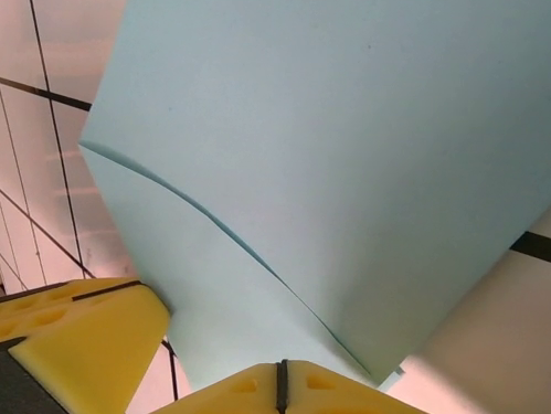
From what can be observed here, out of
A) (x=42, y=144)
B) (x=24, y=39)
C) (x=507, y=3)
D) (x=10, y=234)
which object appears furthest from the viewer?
(x=10, y=234)

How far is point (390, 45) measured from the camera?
7.8cm

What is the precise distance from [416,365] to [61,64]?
19.4 centimetres

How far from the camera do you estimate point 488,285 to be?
7.9 cm

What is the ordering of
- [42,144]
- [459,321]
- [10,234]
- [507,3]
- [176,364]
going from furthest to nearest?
[10,234]
[42,144]
[176,364]
[459,321]
[507,3]

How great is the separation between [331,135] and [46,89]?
19.1cm

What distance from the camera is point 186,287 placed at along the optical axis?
0.450 ft

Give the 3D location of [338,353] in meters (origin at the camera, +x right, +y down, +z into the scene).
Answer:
(0.015, 0.036, 0.105)

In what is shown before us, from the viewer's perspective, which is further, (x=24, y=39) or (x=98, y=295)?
(x=24, y=39)

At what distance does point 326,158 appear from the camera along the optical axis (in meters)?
0.094

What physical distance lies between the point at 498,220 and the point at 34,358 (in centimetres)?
10.5

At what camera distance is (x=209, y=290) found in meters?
0.132

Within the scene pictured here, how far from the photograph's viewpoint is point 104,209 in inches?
8.25

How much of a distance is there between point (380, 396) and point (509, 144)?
4.6 centimetres

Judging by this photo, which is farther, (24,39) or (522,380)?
(24,39)

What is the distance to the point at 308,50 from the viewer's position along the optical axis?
9.0cm

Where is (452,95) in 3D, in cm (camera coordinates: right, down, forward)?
(2.9, -1.8, 7.3)

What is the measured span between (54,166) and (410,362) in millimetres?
226

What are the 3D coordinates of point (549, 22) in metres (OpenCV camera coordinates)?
(0.038, -0.026, 0.062)

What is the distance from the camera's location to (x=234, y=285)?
0.412 feet

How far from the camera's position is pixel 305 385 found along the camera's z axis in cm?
7.8

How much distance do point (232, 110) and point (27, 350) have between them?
76mm

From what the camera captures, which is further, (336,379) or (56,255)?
(56,255)
